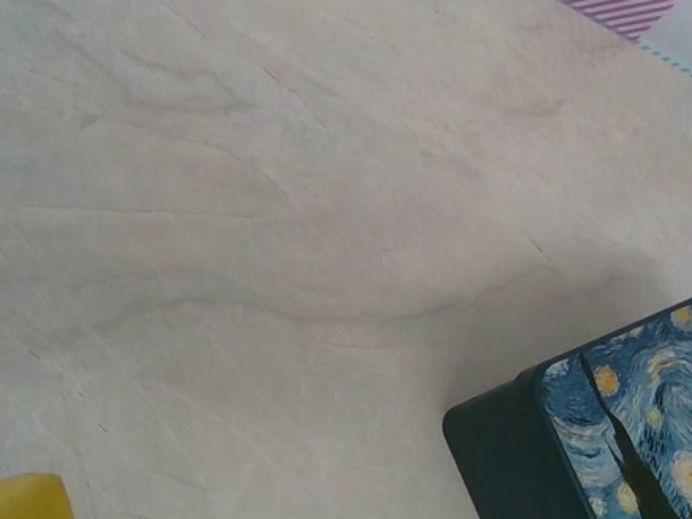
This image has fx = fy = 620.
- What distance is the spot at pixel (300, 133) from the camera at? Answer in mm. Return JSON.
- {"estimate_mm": 345}
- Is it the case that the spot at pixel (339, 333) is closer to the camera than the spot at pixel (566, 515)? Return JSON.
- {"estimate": false}
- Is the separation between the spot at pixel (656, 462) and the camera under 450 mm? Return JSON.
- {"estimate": true}
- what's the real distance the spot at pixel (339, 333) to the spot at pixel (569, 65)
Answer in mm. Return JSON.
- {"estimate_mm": 315}
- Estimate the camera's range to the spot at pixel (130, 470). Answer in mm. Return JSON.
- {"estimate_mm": 241}
